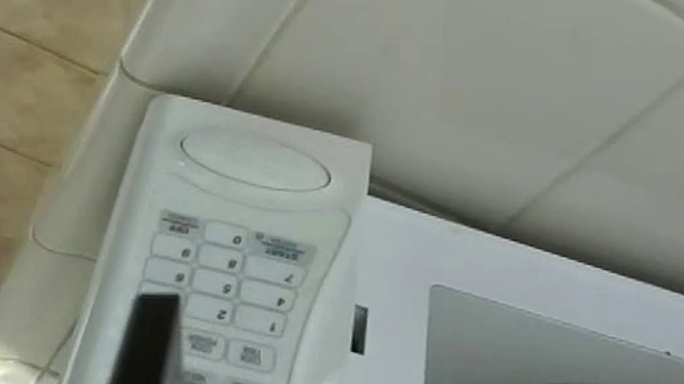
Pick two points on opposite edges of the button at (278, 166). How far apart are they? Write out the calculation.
Real size ≈ 6.5 cm
Endpoints: (182, 139), (330, 181)
Size in the image = sqrt((330 - 182)^2 + (181 - 139)^2) = 154 px
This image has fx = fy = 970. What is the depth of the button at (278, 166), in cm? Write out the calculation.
Depth = focal length * real size / size in the image = 970 * 6.5 / 154 = 40.9 cm
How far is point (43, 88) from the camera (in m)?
1.833
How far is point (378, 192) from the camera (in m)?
0.486
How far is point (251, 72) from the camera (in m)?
0.434
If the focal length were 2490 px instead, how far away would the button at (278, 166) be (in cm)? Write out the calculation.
Depth = focal length * real size / size in the image = 2490 * 6.5 / 154 = 105.1 cm
